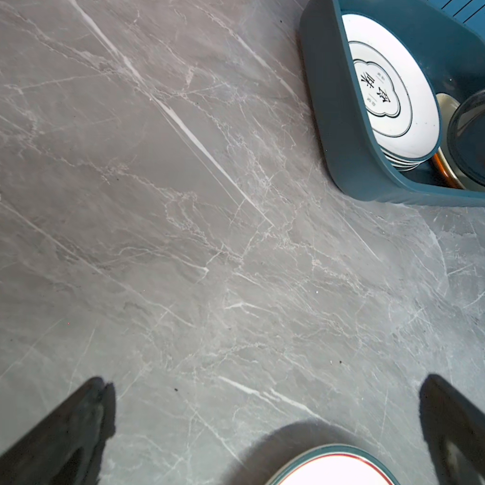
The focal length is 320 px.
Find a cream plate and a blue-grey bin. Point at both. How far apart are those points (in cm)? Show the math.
Cream plate: pixel (378, 50), depth ≈ 39.2 cm
Blue-grey bin: pixel (457, 62), depth ≈ 49.8 cm
Offset across the image ≈ 16.4 cm
Depth offset = 49.8 - 39.2 = 10.6 cm
Distance = √(offset across the image² + depth offset²) = √(16.4² + 10.6²) = 19.5 cm
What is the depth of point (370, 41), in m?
0.388
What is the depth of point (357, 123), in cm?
26.6
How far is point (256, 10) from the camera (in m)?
0.345
